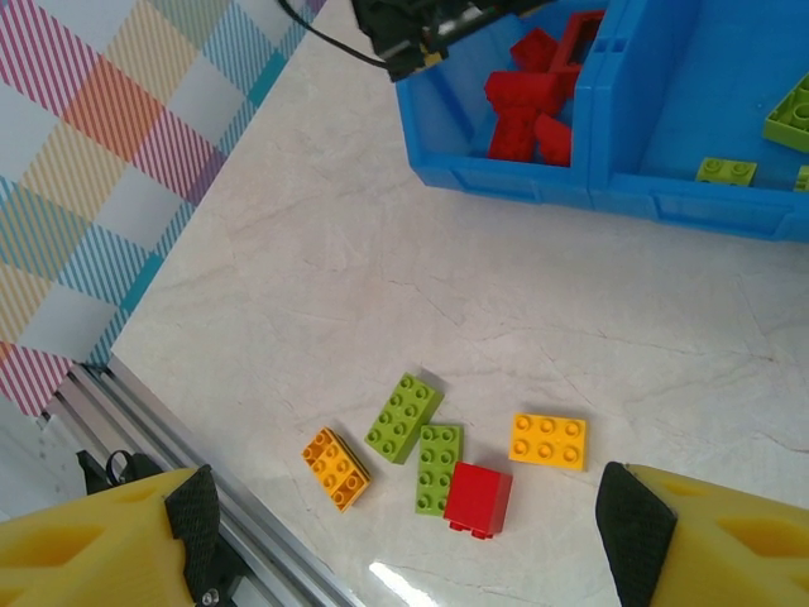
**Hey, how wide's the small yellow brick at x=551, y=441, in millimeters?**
That'd be about 30 mm.

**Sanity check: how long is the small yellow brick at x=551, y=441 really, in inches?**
1.8 in end to end.

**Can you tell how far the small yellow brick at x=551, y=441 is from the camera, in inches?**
Somewhere near 12.8 in.

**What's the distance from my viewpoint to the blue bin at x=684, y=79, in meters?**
It's roughly 0.387 m from the lens.

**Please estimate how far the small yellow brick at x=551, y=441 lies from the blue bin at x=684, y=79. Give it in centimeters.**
Straight line: 30.2 cm.

